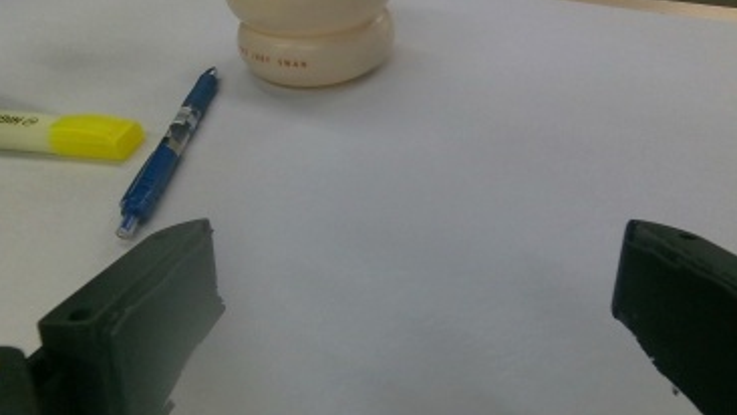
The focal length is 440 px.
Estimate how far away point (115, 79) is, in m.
0.291
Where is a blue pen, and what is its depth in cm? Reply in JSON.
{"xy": [148, 186], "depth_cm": 19.4}
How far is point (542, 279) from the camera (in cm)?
15.8
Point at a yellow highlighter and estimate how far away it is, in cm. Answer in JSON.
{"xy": [91, 135], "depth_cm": 21.6}
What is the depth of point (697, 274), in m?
0.063
